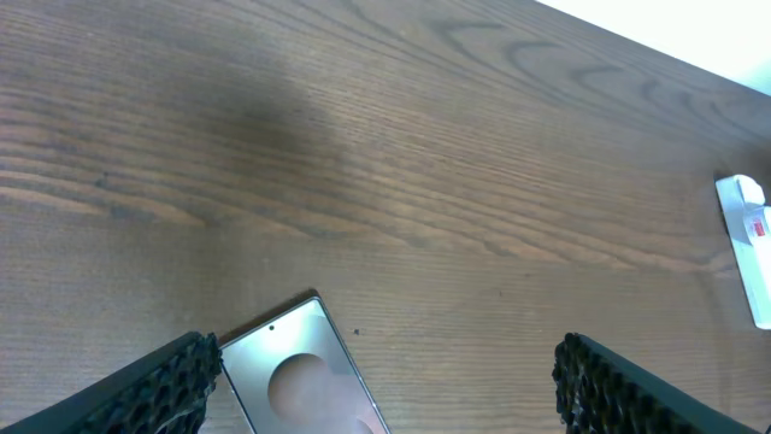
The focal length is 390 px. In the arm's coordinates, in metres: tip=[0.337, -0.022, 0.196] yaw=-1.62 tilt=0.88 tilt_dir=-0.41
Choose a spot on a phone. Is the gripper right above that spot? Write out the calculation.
Phone: pixel (301, 391)
Spot straight below the gripper: (274, 356)
Offset right in the image ≈ 0.021 m
Offset up in the image ≈ -0.022 m
Image right, in the arm's axes = (cos(yaw), sin(yaw)) = (cos(-1.62), sin(-1.62)) = (-0.049, -0.999)
Image up, in the arm's axes = (-sin(yaw), cos(yaw)) = (0.999, -0.049)
Move = offset right * image right + offset up * image up = 0.021 * (-0.049, -0.999) + (-0.022) * (0.999, -0.049) = (-0.023, -0.020) m
Target = tip + move = (0.337, -0.022) + (-0.023, -0.020) = (0.314, -0.042) m
Length of the move = sqrt((-0.023)^2 + (-0.020)^2) = 0.030 m
Lined up (within 0.02 m)? 0.030 >= 0.02, so no
